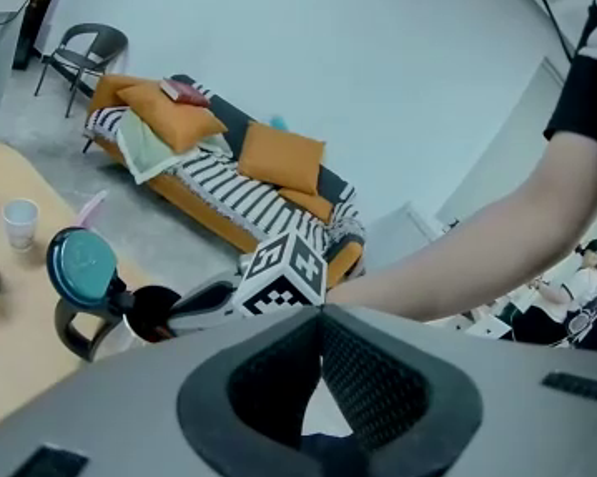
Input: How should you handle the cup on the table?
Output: Grip it gently and keep it upright, so it isn't crushed and nothing in it spills.
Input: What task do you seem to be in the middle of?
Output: Handling a kettle or pitcher at a table
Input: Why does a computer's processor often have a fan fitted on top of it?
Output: The fan moves heat away from the processor so it doesn't overheat.
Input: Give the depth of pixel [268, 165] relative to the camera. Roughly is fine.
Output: About 1.5 m.
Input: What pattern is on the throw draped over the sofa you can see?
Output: The throw has black and white stripes.
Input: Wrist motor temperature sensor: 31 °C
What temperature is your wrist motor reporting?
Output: 31 °C
